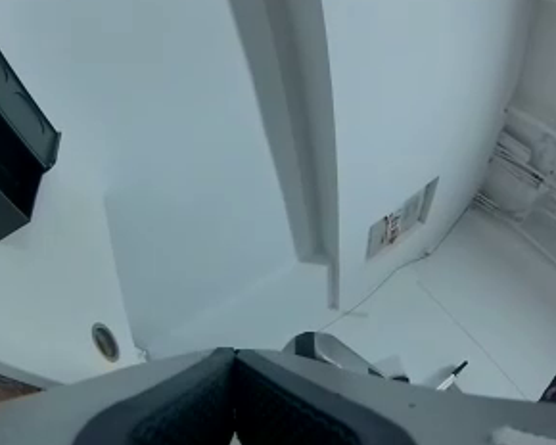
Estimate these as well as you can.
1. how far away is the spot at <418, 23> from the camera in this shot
The spot at <418, 23> appears at a camera distance of 77.7 cm.
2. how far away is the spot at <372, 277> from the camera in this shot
The spot at <372, 277> appears at a camera distance of 196.2 cm.
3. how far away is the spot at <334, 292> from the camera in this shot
The spot at <334, 292> appears at a camera distance of 187.2 cm.
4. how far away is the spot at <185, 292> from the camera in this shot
The spot at <185, 292> appears at a camera distance of 123.5 cm.
